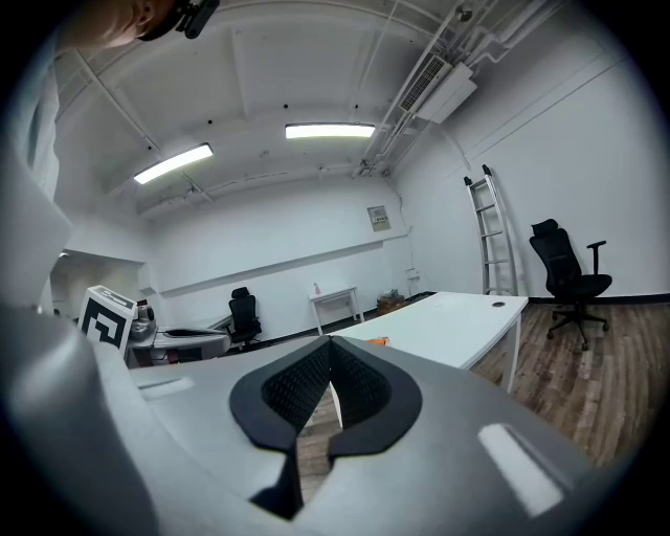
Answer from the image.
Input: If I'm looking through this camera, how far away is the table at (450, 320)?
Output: About 53.3cm
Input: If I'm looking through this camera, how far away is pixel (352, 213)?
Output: About 277.7cm
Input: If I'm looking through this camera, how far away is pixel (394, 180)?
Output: About 295.2cm
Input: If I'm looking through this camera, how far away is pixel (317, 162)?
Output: About 235.5cm
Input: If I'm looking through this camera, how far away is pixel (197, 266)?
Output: About 213.4cm
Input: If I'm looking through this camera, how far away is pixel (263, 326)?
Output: About 236.3cm
